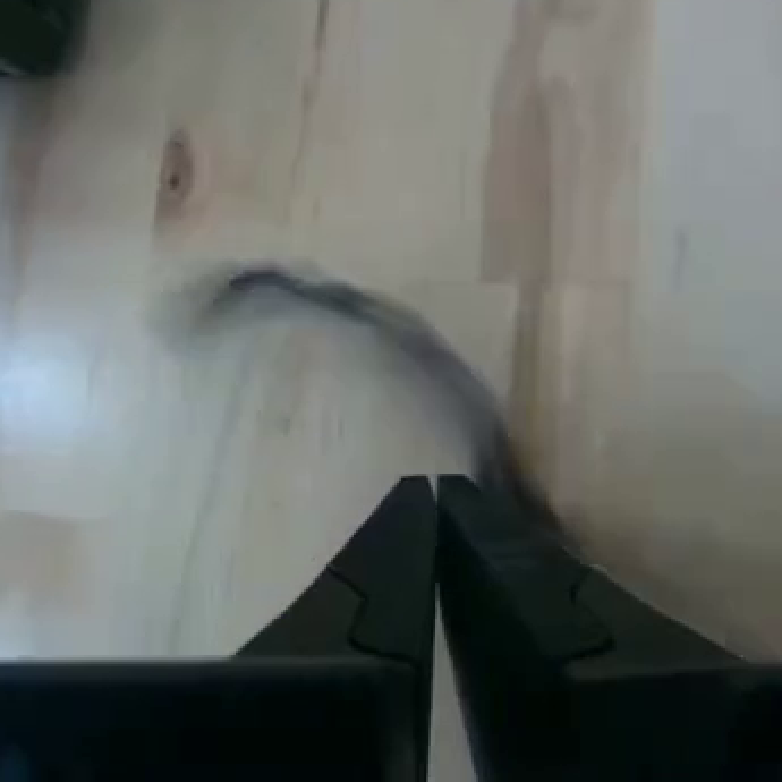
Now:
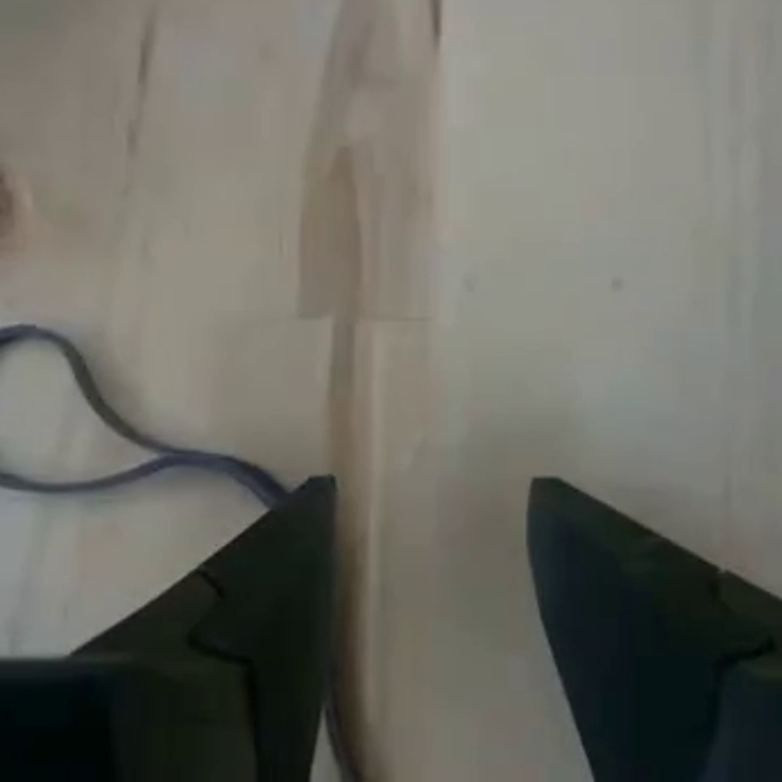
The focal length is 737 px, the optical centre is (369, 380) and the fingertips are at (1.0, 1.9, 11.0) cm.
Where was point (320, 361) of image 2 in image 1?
[503, 328]
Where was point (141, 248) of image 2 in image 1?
[313, 211]
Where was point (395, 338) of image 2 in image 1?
[589, 305]
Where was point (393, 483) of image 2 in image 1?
[585, 468]
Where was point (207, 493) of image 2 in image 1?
[373, 465]
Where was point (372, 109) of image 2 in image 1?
[571, 46]
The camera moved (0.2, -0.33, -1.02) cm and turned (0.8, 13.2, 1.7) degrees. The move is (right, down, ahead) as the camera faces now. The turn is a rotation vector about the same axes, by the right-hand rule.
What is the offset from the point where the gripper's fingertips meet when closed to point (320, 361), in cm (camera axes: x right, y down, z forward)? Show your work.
In image 1: (503, 328)
Lens distortion: small
Without the rotation = (503, 328) rotated by (-0.8, -13.2, -1.7) degrees = (330, 338)
Disparity in y = 338 − 361 = -23 px
Pixels from centre = 338 − 380 = -42 px
Depth = (focal length × move down − pixels from centre × move ahead) ÷ disparity = (737 × (-0.33) − (-42) × (-1.02)) ÷ (-23) = (-243.21 − 42.84) ÷ (-23) = -286.05 ÷ (-23) = 12.4 cm
Right of the camera = (x − centre x) × depth ÷ focal length = (320 − 369) × 12.4 ÷ 737 = -0.8 cm
Down from the camera = (y − centre y) × depth ÷ focal length = (361 − 380) × 12.4 ÷ 737 = -0.3 cm
Offset = (right, down, depth) − fingertips = (-0.8, -0.3, 12.4) − (1.0, 1.9, 11.0) = (-1.8, -2.2, 1.4) cm
Between the fingers? no
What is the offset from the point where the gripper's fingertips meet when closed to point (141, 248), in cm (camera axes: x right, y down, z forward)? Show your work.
In image 1: (313, 211)
Lens distortion: small
Without the rotation = (313, 211) rotated by (-0.8, -13.2, -1.7) degrees = (131, 219)
Disparity in y = 219 − 248 = -29 px
Pixels from centre = 219 − 380 = -161 px
Depth = (focal length × move down − pixels from centre × move ahead) ÷ disparity = (737 × (-0.33) − (-161) × (-1.02)) ÷ (-29) = (-243.21 − 164.22) ÷ (-29) = -407.43 ÷ (-29) = 14.0 cm
Right of the camera = (x − centre x) × depth ÷ focal length = (141 − 369) × 14.0 ÷ 737 = -4.3 cm
Down from the camera = (y − centre y) × depth ÷ focal length = (248 − 380) × 14.0 ÷ 737 = -2.5 cm
Offset = (right, down, depth) − fingertips = (-4.3, -2.5, 14.0) − (1.0, 1.9, 11.0) = (-5.3, -4.4, 3.0) cm
Between the fingers? no
